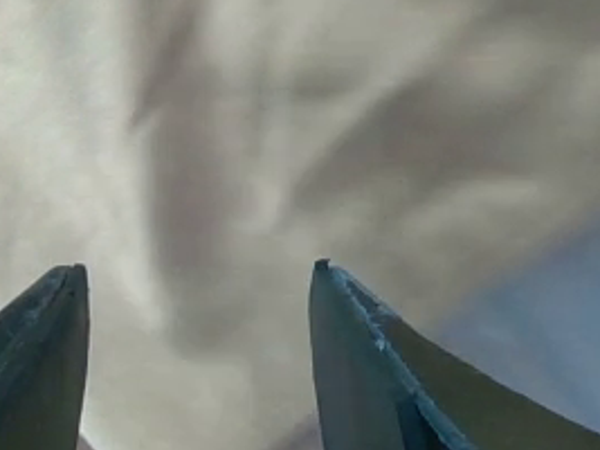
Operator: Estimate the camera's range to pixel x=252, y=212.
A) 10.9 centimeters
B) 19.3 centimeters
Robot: B
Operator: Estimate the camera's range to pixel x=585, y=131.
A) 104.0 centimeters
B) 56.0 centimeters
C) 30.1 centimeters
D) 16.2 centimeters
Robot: D
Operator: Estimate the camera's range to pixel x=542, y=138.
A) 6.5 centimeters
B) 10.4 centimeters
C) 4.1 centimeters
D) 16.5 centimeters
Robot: D
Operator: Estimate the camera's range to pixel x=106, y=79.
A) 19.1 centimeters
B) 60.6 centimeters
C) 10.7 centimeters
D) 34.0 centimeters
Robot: A
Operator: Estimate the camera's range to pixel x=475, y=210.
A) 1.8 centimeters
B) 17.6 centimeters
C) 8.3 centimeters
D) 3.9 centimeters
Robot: B
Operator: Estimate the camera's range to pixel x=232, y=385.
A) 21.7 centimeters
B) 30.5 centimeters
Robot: A
